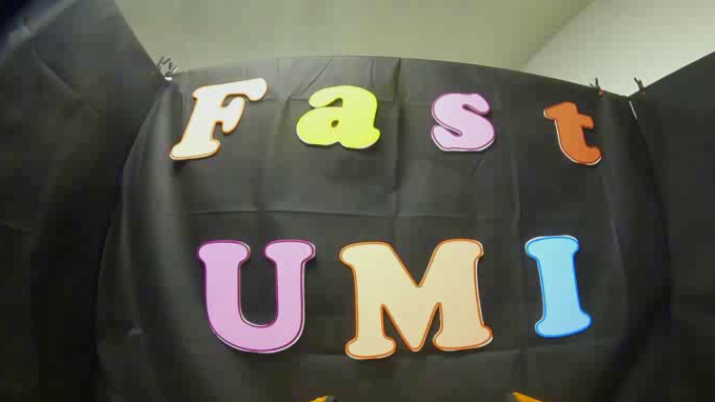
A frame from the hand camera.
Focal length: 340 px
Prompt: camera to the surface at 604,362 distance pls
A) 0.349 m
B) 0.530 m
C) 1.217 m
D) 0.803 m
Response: B

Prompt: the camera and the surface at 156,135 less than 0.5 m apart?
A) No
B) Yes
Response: A

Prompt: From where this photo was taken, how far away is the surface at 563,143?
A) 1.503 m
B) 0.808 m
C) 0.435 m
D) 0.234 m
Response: B

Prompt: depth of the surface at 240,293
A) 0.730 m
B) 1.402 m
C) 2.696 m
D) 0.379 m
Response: A

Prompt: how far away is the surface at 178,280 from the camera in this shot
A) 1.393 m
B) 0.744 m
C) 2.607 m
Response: B

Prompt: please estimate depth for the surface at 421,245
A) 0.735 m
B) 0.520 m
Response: A

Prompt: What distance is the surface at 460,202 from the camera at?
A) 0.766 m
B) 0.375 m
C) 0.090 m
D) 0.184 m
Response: A

